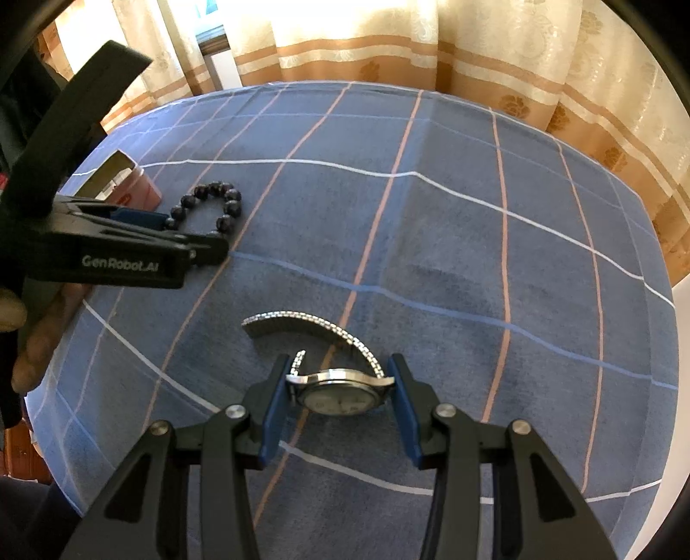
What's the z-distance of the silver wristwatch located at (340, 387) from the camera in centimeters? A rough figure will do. 10 cm
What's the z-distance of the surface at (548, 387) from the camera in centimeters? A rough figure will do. 10 cm
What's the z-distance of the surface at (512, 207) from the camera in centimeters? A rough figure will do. 16 cm
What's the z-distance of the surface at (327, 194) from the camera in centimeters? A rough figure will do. 17 cm
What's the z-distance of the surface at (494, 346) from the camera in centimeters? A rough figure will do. 12 cm
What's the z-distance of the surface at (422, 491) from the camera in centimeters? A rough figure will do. 9 cm
